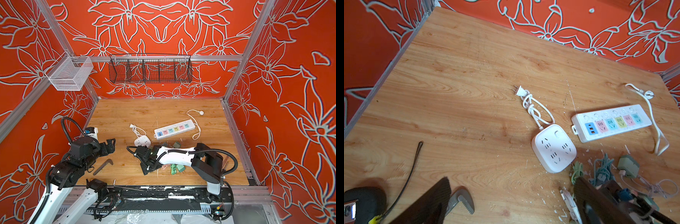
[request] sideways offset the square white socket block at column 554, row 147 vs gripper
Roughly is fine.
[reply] That's 111 mm right.
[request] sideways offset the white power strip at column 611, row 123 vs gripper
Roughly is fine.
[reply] That's 322 mm right.
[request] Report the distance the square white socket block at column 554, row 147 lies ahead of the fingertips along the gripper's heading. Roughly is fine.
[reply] About 191 mm, forward only.
